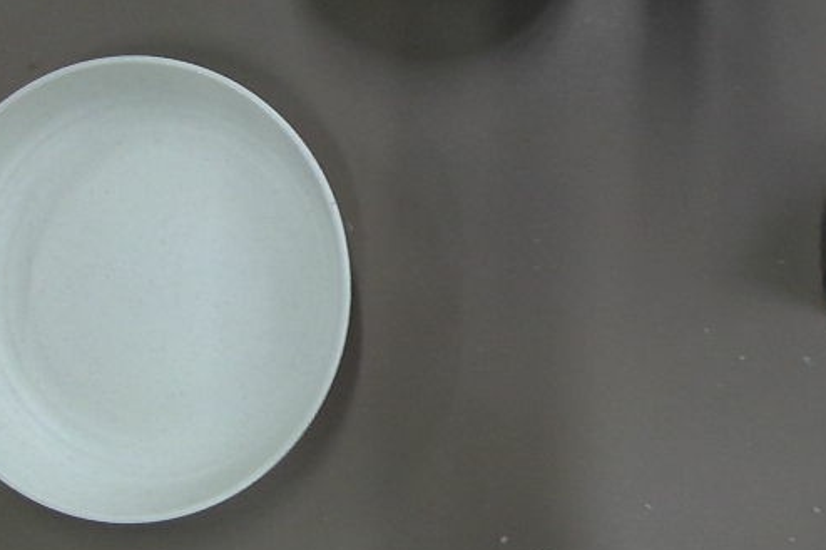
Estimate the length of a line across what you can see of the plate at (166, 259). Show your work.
Actual span ≈ 19.8 cm
Edge pixels: (166, 59), (166, 517)
Span in pixels = 517 - 59 = 458 px
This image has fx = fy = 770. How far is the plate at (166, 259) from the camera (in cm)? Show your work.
Depth = focal length · actual span / span in pixels = 770 · 19.8 / 458 = 33.3 cm
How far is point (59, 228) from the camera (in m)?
0.36
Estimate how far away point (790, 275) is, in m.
0.33
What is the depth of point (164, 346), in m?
0.35
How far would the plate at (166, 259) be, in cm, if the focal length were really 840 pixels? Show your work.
Depth = focal length · actual span / span in pixels = 840 · 19.8 / 458 = 36.3 cm
